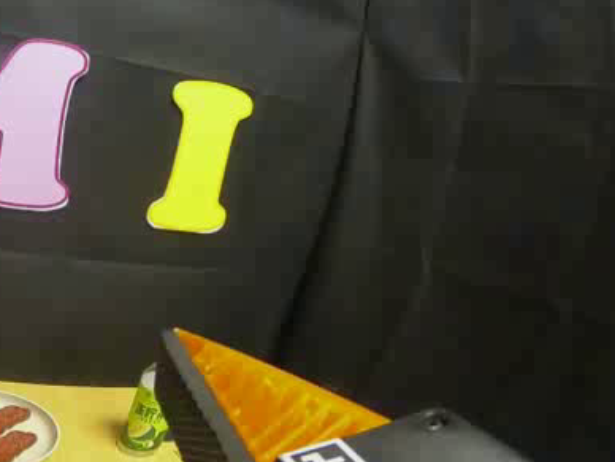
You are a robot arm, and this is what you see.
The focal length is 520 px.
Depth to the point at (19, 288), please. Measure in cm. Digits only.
73.8
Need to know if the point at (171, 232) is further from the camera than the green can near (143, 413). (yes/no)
yes
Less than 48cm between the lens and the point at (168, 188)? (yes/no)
no
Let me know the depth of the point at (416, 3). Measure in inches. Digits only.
38.7
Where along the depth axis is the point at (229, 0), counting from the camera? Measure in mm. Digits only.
810
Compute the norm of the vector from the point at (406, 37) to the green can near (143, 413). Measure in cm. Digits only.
89.6
